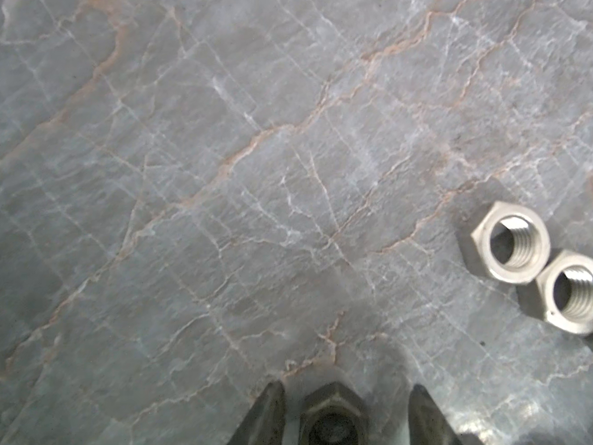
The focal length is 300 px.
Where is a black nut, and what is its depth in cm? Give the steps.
Pixel: (332, 422)
Edge pixels: (300, 428), (367, 432)
Span in pixels = √((367 - 300)² + (432 - 428)²) = 67 px
Physical span ≈ 2.0 cm
Distance = focal length × physical span / span in pixels = 300 × 2.0 / 67 = 9.0 cm
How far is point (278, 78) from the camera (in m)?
0.10
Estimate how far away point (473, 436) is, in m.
0.10
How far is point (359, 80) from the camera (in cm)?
10.2
